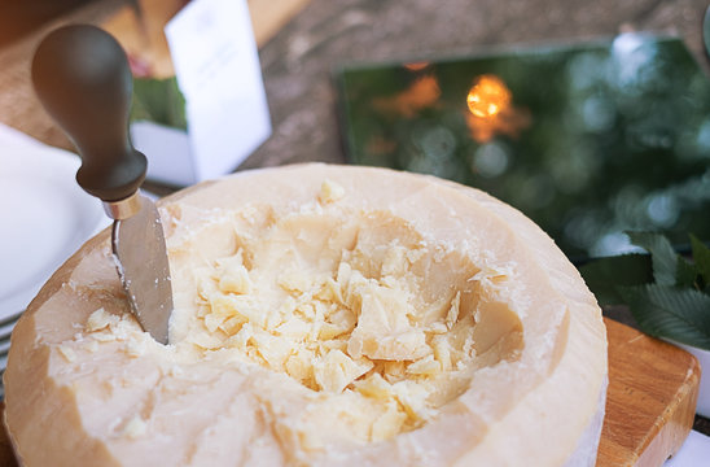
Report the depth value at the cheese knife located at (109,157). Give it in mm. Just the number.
647
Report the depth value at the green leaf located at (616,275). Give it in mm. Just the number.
875
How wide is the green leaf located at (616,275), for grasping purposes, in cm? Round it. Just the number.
4
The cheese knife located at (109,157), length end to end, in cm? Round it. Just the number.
18
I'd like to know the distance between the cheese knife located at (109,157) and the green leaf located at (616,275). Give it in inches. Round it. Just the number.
16
